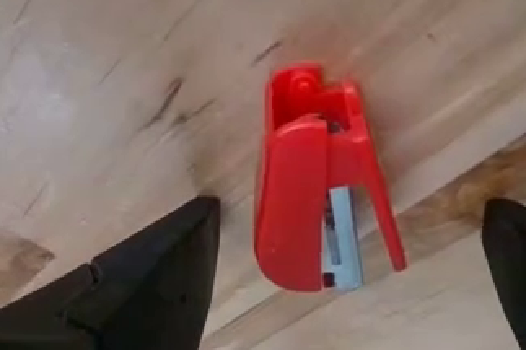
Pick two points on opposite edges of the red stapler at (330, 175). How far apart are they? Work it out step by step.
Actual size ≈ 2.0 cm
Opposite edges: (256, 195), (377, 163)
Apparent size = √((377 - 256)² + (195 - 163)²) = 125 px
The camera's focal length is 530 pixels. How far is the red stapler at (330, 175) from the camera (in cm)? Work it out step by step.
Distance from the camera = focal length · actual size / apparent size = 530 · 2.0 / 125 = 8.5 cm
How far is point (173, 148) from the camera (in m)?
0.091
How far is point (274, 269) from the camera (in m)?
0.090
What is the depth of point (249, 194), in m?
0.098
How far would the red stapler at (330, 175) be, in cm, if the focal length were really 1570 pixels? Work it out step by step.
Distance from the camera = focal length · actual size / apparent size = 1570 · 2.0 / 125 = 25.1 cm
